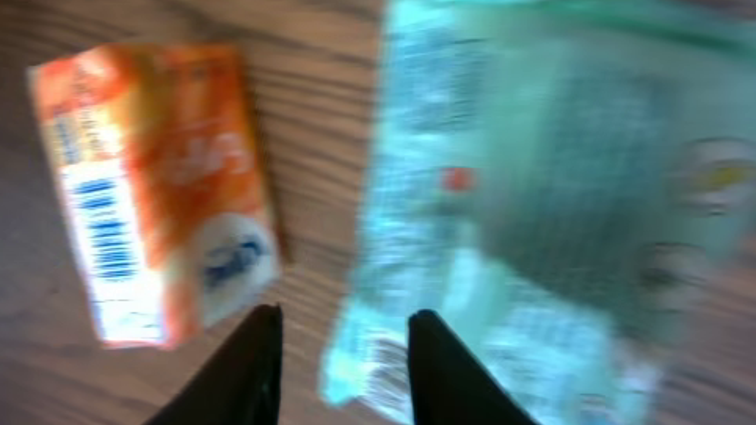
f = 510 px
> Distance of the orange snack packet @ (x=140, y=104) from the lens?
A) 8 inches
B) 5 inches
C) 3 inches
B) 5 inches
> The orange snack packet @ (x=140, y=104) less wide than 0.9 inches?
A) No
B) Yes
A) No
> distance the teal packet @ (x=590, y=110) and the orange snack packet @ (x=140, y=104)
A) 4 inches
B) 7 inches
A) 4 inches
> Find the distance between the teal packet @ (x=590, y=110) and the camera.
A) 13 inches
B) 2 inches
C) 4 inches
D) 7 inches
C) 4 inches
